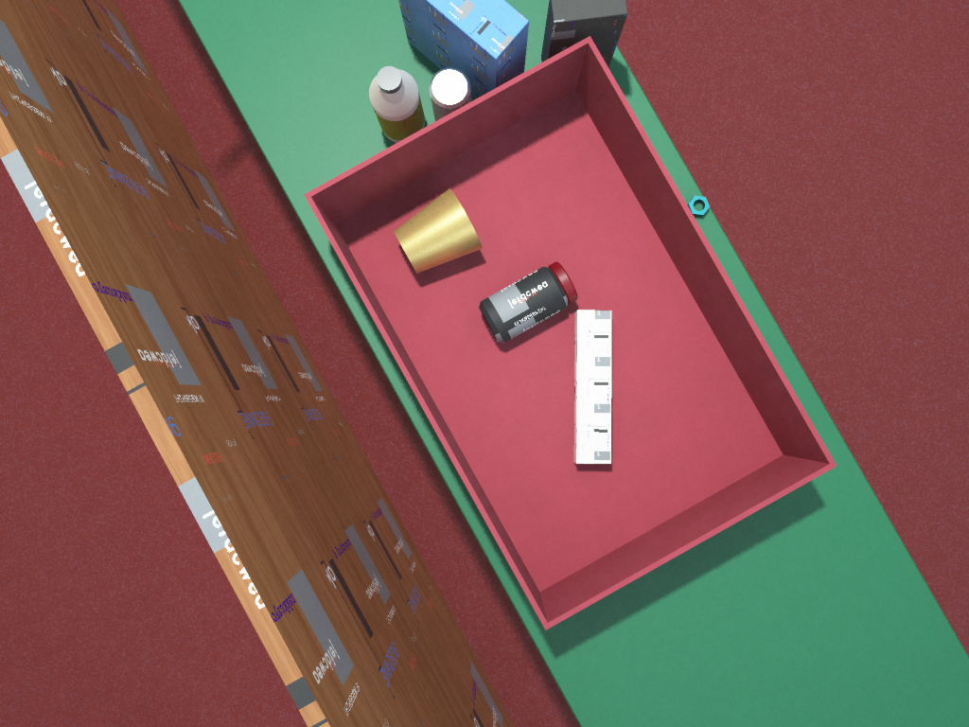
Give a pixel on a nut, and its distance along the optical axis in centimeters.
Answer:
(702, 203), 122.8 centimeters

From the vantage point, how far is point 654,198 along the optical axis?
1152 millimetres

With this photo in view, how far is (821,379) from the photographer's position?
1924 mm

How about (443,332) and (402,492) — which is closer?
(443,332)

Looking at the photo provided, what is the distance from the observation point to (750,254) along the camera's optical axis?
1937 mm

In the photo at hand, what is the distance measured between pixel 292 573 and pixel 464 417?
0.326 meters

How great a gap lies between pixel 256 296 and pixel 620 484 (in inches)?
33.53

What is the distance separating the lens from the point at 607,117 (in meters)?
1.162

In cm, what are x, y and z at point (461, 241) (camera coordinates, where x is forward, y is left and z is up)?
(115.5, 3.1, 16.0)

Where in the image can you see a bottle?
(396, 103)

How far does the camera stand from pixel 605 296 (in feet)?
4.025

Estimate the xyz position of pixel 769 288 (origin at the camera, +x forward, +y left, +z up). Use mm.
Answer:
(1933, -629, 166)

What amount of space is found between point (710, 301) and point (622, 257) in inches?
5.60

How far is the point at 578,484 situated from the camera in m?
1.217

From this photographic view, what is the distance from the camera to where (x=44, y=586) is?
1920 mm

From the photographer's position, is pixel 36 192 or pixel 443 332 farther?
pixel 443 332

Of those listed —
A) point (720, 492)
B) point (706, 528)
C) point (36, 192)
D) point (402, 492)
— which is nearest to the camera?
point (36, 192)

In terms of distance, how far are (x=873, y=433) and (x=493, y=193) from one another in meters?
1.152

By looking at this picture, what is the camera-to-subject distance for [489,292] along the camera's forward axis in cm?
122.8
